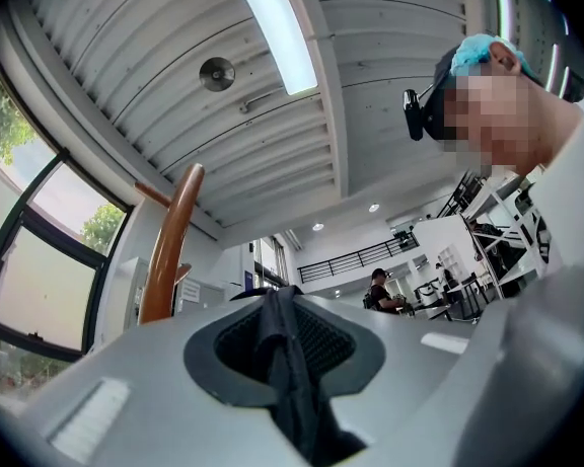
Q1. depth from camera for pixel <224, 117>
(Unit: meters)
A1. 1.01 m

Q2. Calculate the distance from pixel <274, 176> to pixel <224, 117>. (Unit: meters)
A2. 0.84 m

Q3. distance camera pixel <217, 107>
(Unit: meters)
A3. 0.92 m

Q4. Is pixel <249, 138> at a shallower depth than pixel <363, 287>? Yes or no?
A4. yes

Q5. Estimate, in the real 3D scene, the distance from pixel <363, 287> to pixel <378, 261>. (Unit: meters)
A5. 1.45 m

Q6. In terms of distance to the camera, which is greater: pixel <274, 176> or pixel <378, 261>?
A6. pixel <378, 261>

Q7. Is pixel <381, 151> at less than 4 m from the camera? Yes or no?
A7. yes

Q8. distance from pixel <249, 138> to pixel <217, 107>? (Unit: meters)
A8. 0.40 m

